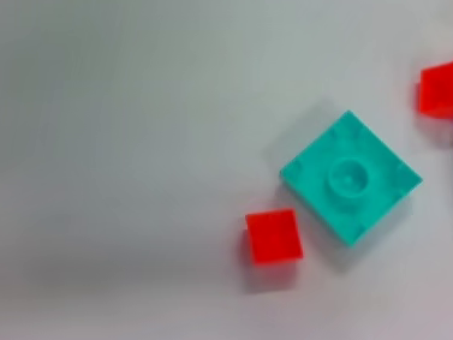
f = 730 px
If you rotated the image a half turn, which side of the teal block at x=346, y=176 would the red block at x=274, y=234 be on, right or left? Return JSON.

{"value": "right"}

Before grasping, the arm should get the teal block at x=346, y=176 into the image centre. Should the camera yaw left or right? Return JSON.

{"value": "right"}

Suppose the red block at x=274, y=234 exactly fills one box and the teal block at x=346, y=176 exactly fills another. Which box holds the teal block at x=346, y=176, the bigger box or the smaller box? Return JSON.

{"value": "the bigger box"}

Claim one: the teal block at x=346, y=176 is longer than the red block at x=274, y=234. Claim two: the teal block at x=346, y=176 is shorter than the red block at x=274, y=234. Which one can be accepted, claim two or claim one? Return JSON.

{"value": "claim one"}

